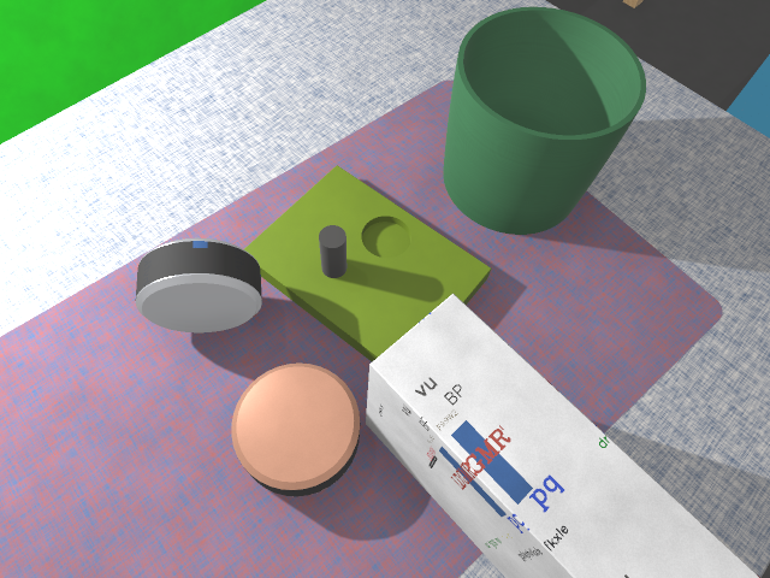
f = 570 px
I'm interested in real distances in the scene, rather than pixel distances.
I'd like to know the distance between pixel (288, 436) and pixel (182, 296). 12 centimetres.
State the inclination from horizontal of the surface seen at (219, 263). 29°.
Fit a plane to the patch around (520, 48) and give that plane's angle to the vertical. 2°.
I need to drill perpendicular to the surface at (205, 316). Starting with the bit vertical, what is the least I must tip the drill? 90°.
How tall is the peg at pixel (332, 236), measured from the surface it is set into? 4 centimetres.
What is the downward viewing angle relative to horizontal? 62°.
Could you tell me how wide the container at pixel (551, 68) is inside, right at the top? 13 centimetres.
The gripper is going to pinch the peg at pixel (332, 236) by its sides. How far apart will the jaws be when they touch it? 2 centimetres.
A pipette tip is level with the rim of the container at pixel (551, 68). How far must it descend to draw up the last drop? 12 centimetres.
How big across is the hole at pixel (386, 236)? 4 centimetres.
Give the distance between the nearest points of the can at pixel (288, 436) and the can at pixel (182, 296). 5 centimetres.
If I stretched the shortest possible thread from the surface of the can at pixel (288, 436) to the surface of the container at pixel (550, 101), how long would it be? 19 centimetres.
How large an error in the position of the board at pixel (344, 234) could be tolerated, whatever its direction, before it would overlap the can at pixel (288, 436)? 3 centimetres.
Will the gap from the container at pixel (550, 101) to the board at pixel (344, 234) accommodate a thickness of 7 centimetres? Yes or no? No.
